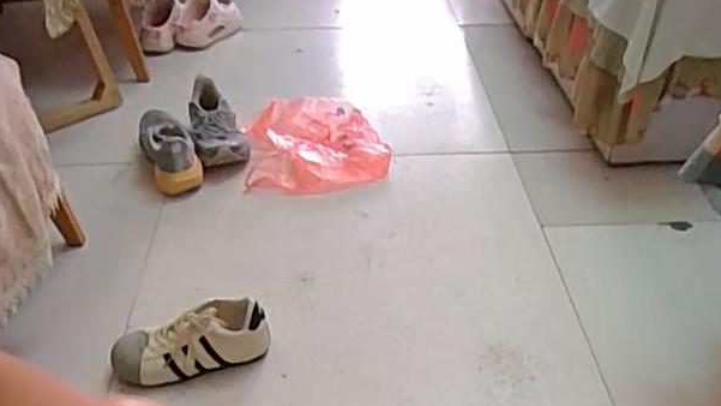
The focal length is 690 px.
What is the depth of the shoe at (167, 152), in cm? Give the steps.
Edge pixels: (151, 108), (188, 193)
Actual span across the view ≈ 20.7 cm
Span in the image = √((188 - 151)² + (193 - 108)²) = 93 px
Distance = focal length × actual span / span in the image = 690 × 20.7 / 93 = 153.6 cm
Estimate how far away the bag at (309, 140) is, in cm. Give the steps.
Edge pixels: (250, 149), (392, 149)
Actual span across the view ≈ 33.4 cm
Span in the image = 392 - 250 = 142 px
Distance = focal length × actual span / span in the image = 690 × 33.4 / 142 = 162.3 cm
